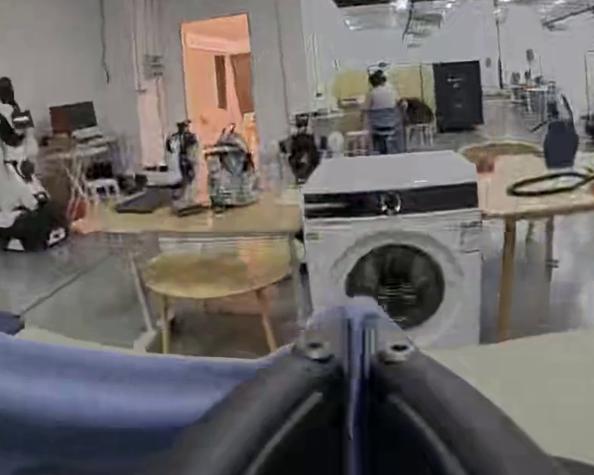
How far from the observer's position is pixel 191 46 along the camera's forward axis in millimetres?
6418

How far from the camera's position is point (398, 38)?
25.407 feet

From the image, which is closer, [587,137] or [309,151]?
[309,151]

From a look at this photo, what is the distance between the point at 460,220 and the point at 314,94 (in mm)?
5456

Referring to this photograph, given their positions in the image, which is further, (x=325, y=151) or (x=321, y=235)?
(x=325, y=151)

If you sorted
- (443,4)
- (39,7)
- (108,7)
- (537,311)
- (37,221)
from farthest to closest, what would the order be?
(443,4), (108,7), (39,7), (37,221), (537,311)

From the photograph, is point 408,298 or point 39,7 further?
point 39,7

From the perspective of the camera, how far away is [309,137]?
9.169 ft

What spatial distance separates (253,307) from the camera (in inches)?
94.88

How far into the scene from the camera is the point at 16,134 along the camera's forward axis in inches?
134.55

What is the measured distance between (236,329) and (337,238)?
0.97 metres

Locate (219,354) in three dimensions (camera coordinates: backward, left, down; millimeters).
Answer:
(-2005, 365, 555)

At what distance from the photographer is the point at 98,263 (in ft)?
10.94

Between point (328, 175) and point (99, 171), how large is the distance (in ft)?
14.95

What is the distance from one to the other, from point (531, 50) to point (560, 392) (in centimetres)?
798.6

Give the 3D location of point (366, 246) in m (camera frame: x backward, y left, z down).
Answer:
(-1.463, -0.231, 0.033)

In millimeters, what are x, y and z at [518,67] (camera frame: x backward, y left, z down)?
(-6888, -4129, -3037)

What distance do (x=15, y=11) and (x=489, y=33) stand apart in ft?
26.13

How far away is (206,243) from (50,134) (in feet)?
14.00

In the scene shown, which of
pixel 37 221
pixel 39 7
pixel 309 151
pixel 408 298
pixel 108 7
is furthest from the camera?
pixel 108 7

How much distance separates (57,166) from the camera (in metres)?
4.45

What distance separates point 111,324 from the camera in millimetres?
2375

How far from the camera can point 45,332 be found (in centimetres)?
120.7
